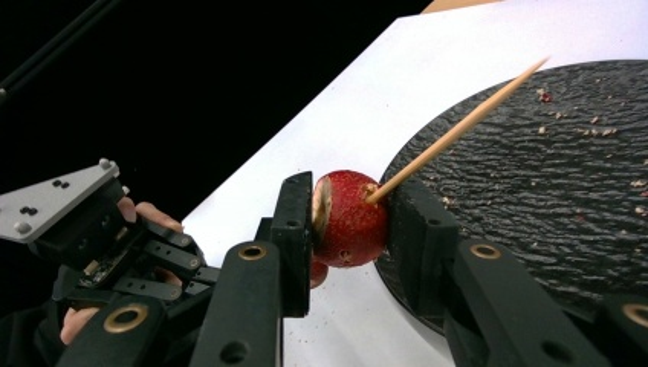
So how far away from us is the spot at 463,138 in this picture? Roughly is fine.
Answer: 0.26m
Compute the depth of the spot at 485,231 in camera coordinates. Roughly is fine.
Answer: 0.20m
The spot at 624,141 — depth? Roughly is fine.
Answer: 0.18m
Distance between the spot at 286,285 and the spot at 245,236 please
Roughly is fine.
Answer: 0.33m
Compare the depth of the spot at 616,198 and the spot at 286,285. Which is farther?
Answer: the spot at 616,198
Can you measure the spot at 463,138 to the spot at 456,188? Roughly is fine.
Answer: 0.05m
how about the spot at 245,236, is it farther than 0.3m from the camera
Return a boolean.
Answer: true
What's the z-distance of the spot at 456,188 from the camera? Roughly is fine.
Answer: 0.24m
